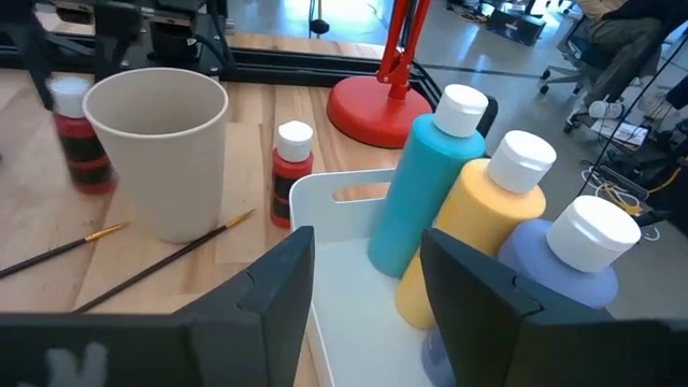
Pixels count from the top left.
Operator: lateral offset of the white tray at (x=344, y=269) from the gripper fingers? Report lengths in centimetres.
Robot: 0.8 left
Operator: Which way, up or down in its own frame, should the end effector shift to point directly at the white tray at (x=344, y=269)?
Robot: down
